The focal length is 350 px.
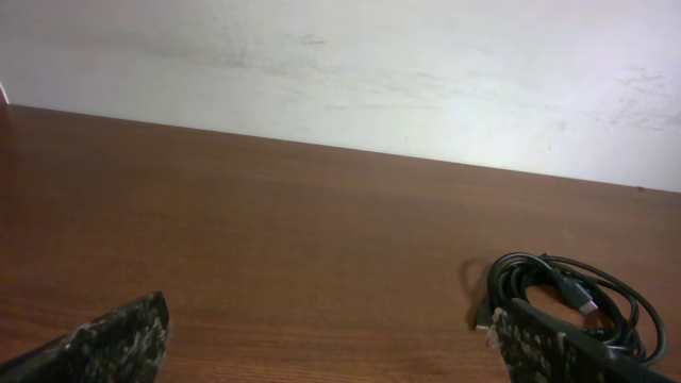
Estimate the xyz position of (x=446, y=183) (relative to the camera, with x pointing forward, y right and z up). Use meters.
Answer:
(0.564, 0.171, 0.015)

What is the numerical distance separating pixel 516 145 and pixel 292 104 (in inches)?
16.19

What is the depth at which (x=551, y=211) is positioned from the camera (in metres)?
0.531

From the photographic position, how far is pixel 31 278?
294 mm

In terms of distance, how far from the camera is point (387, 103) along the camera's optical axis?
1.945 feet

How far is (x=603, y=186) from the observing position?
2.113 feet

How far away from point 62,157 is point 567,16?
0.763 metres

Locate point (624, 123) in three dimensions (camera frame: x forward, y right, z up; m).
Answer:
(0.604, 0.500, 0.121)

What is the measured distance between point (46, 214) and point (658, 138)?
0.931m

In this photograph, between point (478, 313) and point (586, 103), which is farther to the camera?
point (586, 103)

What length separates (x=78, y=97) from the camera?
595 millimetres

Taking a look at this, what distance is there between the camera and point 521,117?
0.601m

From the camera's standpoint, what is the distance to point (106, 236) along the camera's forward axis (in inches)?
13.76

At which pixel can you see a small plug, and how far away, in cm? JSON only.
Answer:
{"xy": [584, 298], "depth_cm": 34.6}

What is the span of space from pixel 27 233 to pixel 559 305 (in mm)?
543

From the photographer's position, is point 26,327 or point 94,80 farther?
point 94,80

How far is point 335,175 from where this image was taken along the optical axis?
53.7 cm

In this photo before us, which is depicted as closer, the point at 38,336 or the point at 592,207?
the point at 38,336
